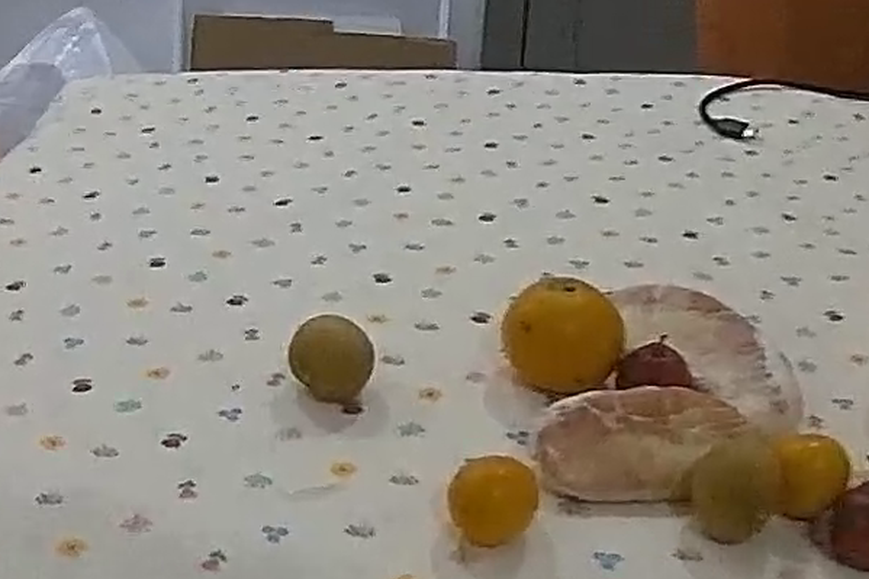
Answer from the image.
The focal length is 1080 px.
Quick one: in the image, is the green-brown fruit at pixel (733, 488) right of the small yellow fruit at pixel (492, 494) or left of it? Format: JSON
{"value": "right"}
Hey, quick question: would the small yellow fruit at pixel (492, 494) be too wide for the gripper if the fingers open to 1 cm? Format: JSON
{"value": true}
